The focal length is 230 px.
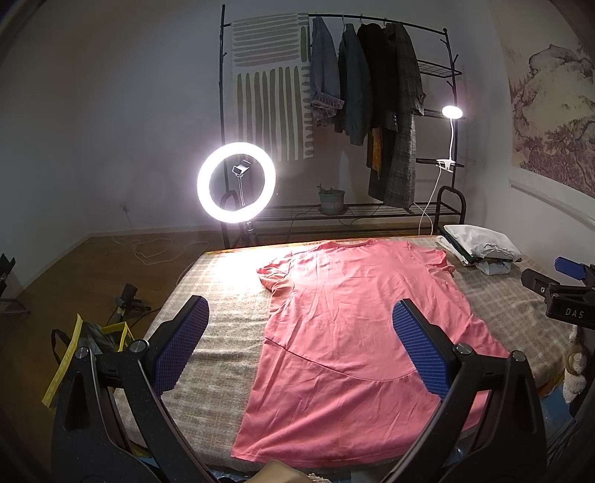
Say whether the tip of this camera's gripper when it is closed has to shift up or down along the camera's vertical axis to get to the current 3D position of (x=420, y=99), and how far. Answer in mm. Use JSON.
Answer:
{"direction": "up", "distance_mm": 667}

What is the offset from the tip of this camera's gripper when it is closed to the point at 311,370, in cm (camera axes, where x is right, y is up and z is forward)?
(2.0, -18.0, 18.3)

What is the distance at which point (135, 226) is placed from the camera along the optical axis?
5.545 feet

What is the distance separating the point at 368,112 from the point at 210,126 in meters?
1.107

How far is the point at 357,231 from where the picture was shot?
1558 mm

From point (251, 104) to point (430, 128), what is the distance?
129.7 cm

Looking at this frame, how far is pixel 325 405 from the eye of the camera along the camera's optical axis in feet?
0.830

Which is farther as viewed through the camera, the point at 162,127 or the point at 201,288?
the point at 162,127

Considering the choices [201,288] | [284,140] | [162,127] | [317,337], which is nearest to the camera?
[317,337]

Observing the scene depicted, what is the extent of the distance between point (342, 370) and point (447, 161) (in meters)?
1.200

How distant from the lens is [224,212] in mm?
658

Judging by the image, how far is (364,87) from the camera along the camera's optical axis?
0.832 metres

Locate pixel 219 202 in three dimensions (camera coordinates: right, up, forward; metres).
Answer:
(-0.234, 0.094, 0.642)

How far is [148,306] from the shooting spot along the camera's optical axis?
34.32 inches

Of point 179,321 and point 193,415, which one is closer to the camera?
point 179,321

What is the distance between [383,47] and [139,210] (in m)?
2.120

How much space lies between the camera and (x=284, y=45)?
2.930ft

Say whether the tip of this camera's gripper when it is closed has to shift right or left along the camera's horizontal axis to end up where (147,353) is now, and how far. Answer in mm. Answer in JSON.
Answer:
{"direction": "left", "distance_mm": 55}

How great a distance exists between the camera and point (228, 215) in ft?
2.201

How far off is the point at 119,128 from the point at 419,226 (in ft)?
8.622

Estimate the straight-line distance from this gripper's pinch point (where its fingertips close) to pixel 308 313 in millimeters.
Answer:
338

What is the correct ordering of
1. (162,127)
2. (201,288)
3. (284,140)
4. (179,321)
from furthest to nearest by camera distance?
1. (162,127)
2. (284,140)
3. (201,288)
4. (179,321)

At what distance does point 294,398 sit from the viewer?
269 mm

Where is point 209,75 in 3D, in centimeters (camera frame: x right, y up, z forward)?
(-64.3, 114.5, 126.2)

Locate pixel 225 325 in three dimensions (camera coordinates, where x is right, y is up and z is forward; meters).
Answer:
(-0.151, -0.188, 0.427)

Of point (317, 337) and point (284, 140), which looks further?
point (284, 140)

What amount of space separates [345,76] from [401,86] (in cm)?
26.9
